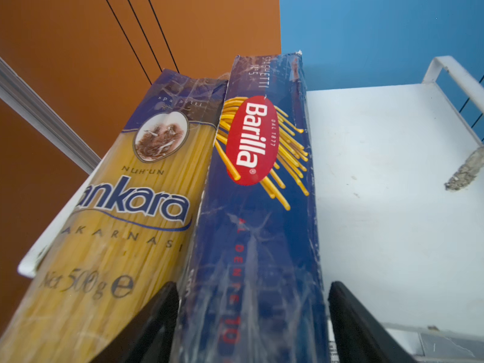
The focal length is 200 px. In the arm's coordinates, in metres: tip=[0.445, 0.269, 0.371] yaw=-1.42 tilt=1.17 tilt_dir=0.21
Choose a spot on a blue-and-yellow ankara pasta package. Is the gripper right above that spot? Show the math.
Blue-and-yellow ankara pasta package: pixel (252, 313)
Going straight down, the gripper lands at: (258, 293)
Offset right in the picture ≈ 0.001 m
Offset up in the picture ≈ -0.011 m
Picture right, in the arm's axes = (cos(yaw), sin(yaw)) = (cos(-1.42), sin(-1.42)) = (0.150, -0.989)
Picture up, in the arm's axes = (-sin(yaw), cos(yaw)) = (0.989, 0.150)
Move = offset right × picture right + offset up × picture up = 0.001 × (0.150, -0.989) + (-0.011) × (0.989, 0.150) = (-0.011, -0.003) m
New position = tip + move = (0.445, 0.269) + (-0.011, -0.003) = (0.434, 0.266) m
Length of the move = √((-0.011)² + (-0.003)²) = 0.011 m
Lined up (within 0.02 m)? 0.011 < 0.02, so yes
